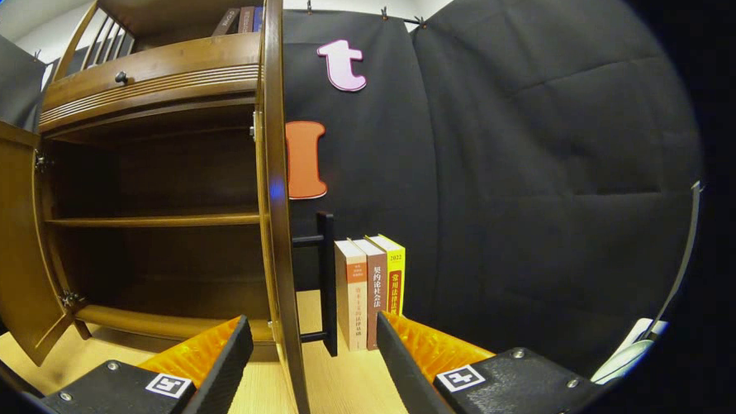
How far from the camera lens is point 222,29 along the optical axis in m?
0.500

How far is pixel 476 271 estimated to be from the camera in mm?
964

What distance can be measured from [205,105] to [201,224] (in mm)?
234

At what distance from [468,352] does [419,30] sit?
1442mm

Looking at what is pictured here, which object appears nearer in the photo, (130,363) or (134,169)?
(130,363)

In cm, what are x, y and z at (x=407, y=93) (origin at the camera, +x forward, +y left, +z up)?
(104.0, -19.2, 54.0)

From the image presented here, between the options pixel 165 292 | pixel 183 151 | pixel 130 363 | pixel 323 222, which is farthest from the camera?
pixel 183 151

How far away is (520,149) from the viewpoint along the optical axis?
77.0cm

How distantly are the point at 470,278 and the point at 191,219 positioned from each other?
992mm

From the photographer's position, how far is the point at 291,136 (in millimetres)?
901

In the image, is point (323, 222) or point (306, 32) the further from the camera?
point (306, 32)

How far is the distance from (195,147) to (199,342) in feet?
2.447

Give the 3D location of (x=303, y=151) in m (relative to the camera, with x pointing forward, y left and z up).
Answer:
(0.922, 0.230, 0.229)

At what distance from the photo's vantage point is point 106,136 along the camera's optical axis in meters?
0.396

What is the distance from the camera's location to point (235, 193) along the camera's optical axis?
2.259 feet

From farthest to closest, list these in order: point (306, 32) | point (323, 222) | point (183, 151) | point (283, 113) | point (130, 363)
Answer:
point (306, 32) → point (183, 151) → point (130, 363) → point (323, 222) → point (283, 113)

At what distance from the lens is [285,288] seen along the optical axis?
0.454 feet

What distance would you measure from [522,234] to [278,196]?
0.883 meters

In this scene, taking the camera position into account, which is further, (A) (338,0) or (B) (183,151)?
(A) (338,0)

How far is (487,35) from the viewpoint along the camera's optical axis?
745 millimetres

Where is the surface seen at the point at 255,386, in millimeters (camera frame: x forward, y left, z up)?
(378, 192, -412)

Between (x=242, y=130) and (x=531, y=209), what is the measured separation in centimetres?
94.4

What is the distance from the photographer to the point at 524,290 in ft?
2.505
